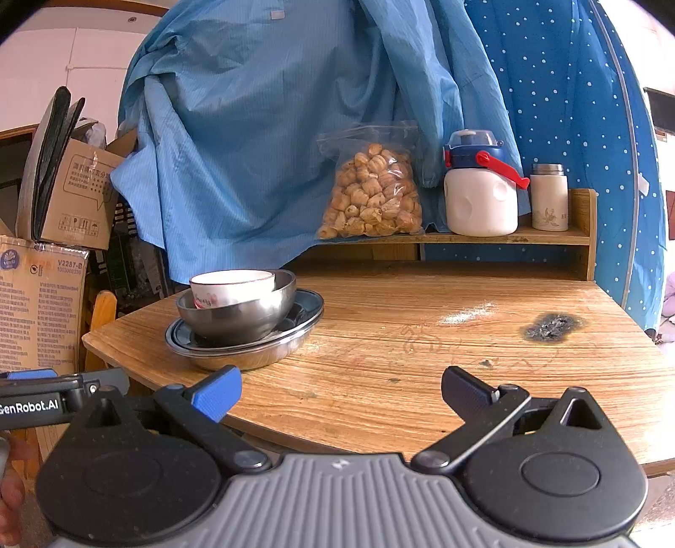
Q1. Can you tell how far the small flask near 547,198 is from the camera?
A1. The small flask near 547,198 is at a depth of 38.7 centimetres.

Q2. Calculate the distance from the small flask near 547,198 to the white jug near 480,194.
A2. As the crow flies, the small flask near 547,198 to the white jug near 480,194 is 13.0 centimetres.

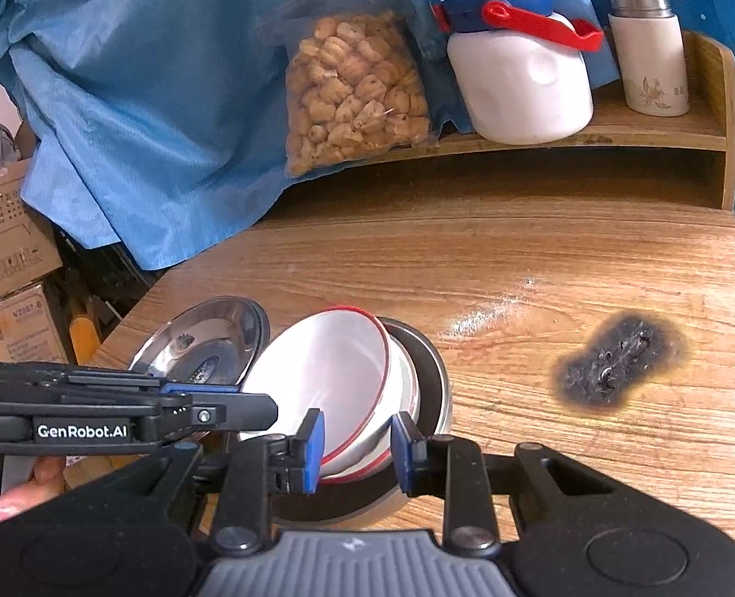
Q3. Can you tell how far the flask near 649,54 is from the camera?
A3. The flask near 649,54 is at a depth of 21.8 centimetres.

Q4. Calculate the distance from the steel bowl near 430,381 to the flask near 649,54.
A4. As the crow flies, the steel bowl near 430,381 to the flask near 649,54 is 31.2 centimetres.

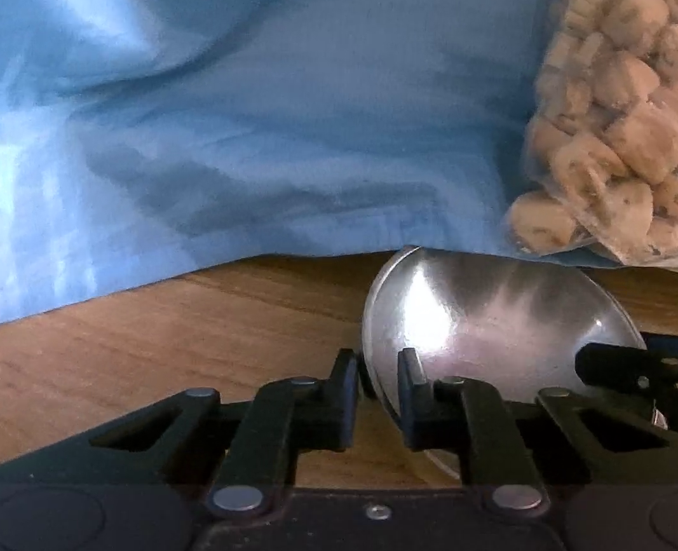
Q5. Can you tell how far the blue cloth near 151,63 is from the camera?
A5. The blue cloth near 151,63 is at a depth of 19.8 centimetres.

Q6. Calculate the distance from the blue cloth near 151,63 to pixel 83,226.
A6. As the crow flies, the blue cloth near 151,63 to pixel 83,226 is 8.7 centimetres.

